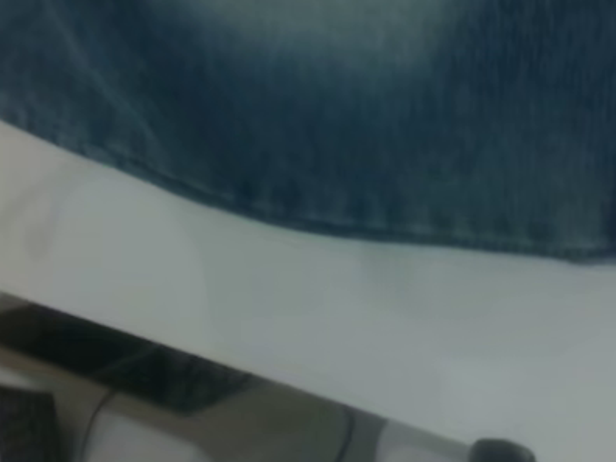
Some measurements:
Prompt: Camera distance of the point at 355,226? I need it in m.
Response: 0.307

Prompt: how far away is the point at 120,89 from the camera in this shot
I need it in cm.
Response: 36.9

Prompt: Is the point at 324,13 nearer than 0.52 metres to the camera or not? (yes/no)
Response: Yes.

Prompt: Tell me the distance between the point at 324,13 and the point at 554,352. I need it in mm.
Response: 131

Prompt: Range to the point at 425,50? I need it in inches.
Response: 11.2

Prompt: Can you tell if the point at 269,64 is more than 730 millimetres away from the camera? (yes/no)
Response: No.

